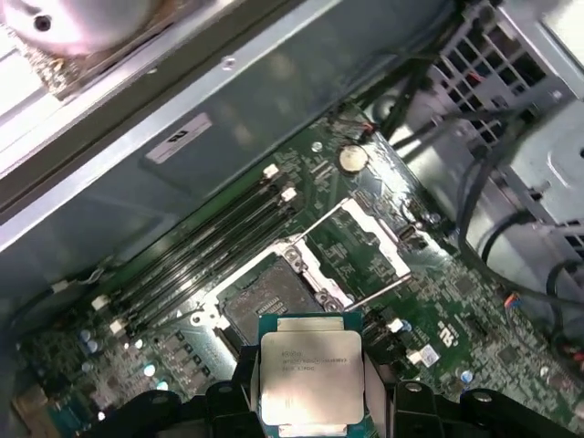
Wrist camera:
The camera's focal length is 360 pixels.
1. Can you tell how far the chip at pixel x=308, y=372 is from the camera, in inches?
6
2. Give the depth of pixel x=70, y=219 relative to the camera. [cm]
16
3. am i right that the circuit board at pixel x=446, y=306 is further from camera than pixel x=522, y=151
yes
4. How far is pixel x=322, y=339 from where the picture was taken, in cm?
15
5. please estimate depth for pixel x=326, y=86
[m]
0.23
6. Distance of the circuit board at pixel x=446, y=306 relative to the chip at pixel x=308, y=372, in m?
0.15
